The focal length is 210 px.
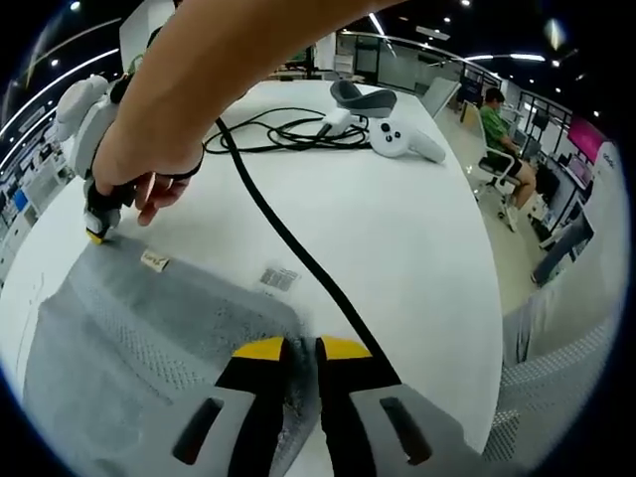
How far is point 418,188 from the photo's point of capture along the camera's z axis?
0.784 feet

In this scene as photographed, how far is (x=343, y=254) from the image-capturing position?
171mm

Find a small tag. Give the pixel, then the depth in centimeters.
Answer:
[154,260], 15.7 centimeters

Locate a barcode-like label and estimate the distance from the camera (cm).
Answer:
(279, 279), 15.5 cm

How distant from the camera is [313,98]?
23.41 inches

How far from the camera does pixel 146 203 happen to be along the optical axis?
0.157 metres

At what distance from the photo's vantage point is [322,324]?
0.435 feet

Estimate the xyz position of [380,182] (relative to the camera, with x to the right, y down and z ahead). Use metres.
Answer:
(0.085, -0.074, 0.242)

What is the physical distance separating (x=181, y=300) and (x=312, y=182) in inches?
7.28

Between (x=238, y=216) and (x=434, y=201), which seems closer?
(x=238, y=216)

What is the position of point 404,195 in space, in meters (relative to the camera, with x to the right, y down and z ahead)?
(0.111, -0.056, 0.227)

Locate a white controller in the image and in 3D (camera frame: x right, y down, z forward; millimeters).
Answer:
[407,139], at (146, -155, 266)

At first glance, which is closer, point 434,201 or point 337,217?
point 337,217

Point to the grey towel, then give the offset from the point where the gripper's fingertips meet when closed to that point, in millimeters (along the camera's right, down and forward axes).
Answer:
(149, 347), offset (-107, 21, -26)

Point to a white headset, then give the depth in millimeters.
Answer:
(359, 98), 367 millimeters

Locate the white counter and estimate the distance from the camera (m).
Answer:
(397, 238), 0.182 m

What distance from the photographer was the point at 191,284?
5.42 inches

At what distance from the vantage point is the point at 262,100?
603 mm

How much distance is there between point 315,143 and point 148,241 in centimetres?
26.4

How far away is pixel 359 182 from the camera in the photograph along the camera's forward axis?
0.791 feet

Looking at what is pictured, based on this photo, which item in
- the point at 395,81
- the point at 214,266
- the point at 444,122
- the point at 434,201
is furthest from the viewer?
the point at 395,81

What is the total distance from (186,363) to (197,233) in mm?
128

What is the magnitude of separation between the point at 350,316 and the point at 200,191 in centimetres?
22.4
